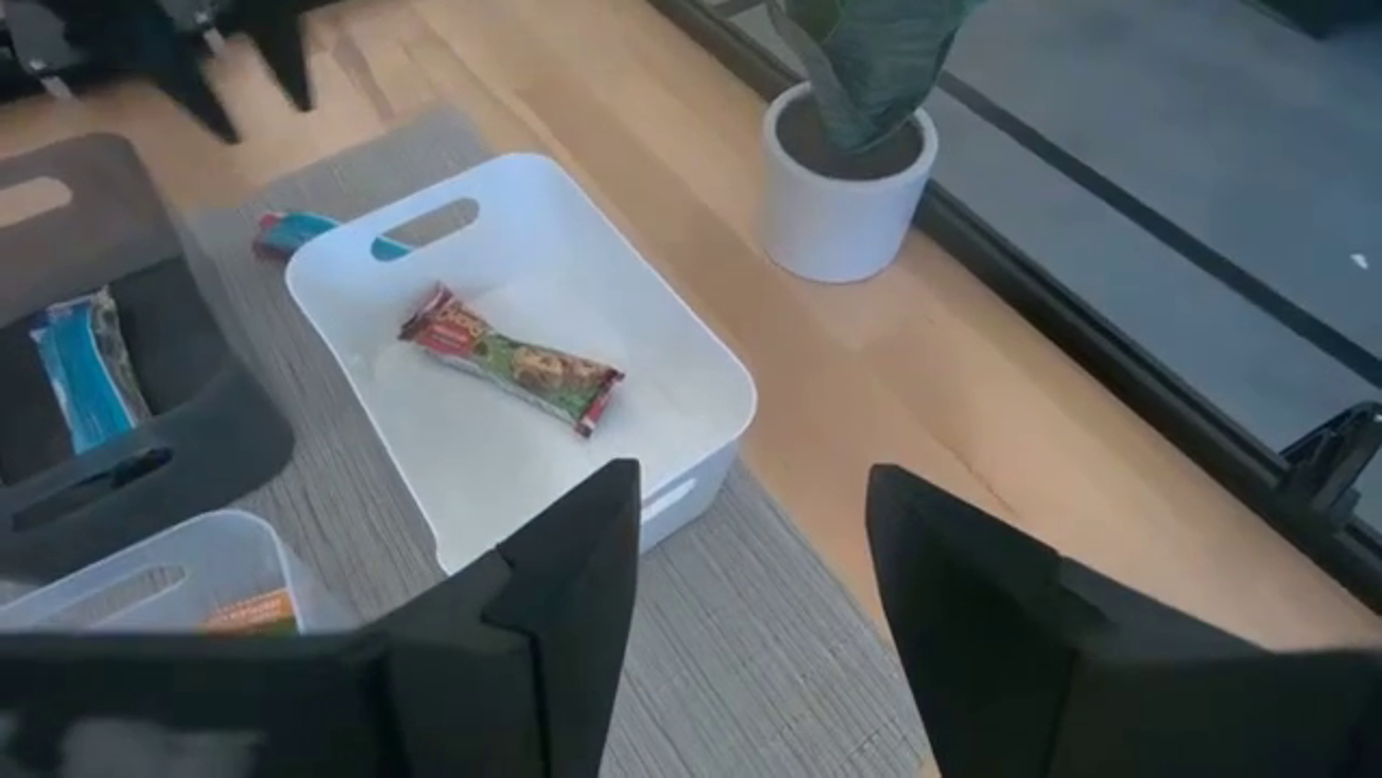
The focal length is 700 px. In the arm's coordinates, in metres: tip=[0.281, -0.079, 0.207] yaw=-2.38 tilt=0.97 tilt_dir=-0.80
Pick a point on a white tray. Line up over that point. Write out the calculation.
White tray: at (540, 266)
Where the gripper would land: (724, 732)
Error right in the image ≈ -0.098 m
Error up in the image ≈ 0.232 m
Image right, in the arm's axes = (cos(yaw), sin(yaw)) = (cos(-2.38), sin(-2.38)) = (-0.724, -0.690)
Image up, in the arm's axes = (-sin(yaw), cos(yaw)) = (0.690, -0.724)
Move = error right × image right + error up × image up = -0.098 × (-0.724, -0.690) + 0.232 × (0.690, -0.724) = (0.231, -0.100) m
Target = tip + move = (0.281, -0.079) + (0.231, -0.100) = (0.512, -0.179) m
Distance to move = √(0.231² + (-0.100)²) = 0.252 m
Lined up already (within 0.02 m)? 0.252 ≥ 0.02, so no
